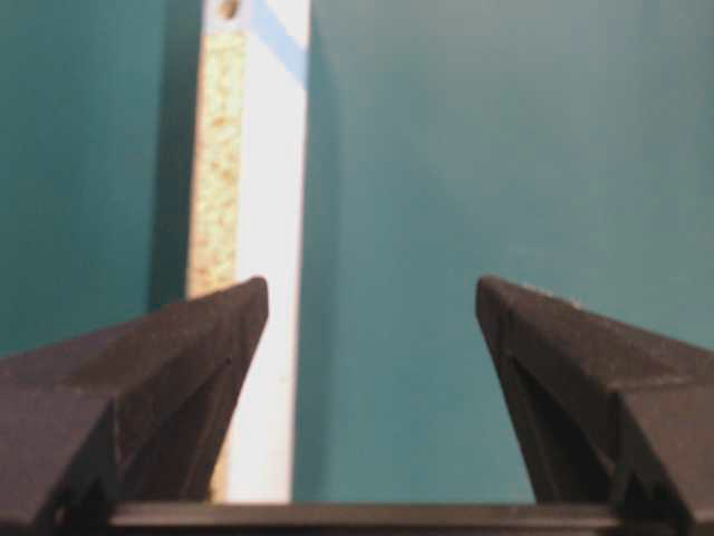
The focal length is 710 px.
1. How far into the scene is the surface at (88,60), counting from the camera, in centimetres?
~29.0 centimetres
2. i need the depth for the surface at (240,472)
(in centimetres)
~21.1 centimetres
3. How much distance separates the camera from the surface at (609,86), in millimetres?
~240 millimetres
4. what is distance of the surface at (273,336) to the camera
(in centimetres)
~23.9 centimetres
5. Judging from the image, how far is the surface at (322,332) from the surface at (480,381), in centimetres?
~5.8 centimetres
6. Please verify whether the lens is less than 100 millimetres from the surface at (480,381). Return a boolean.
false
